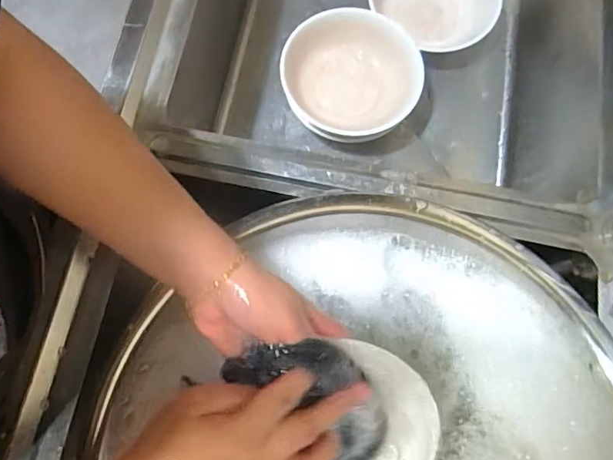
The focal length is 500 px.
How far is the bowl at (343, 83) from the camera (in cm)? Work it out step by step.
Edge pixels: (279, 75), (425, 75)
True span ≈ 21.1 cm
Span in the image = 425 - 279 = 146 px
Distance = focal length · true span / span in the image = 500 · 21.1 / 146 = 72.3 cm
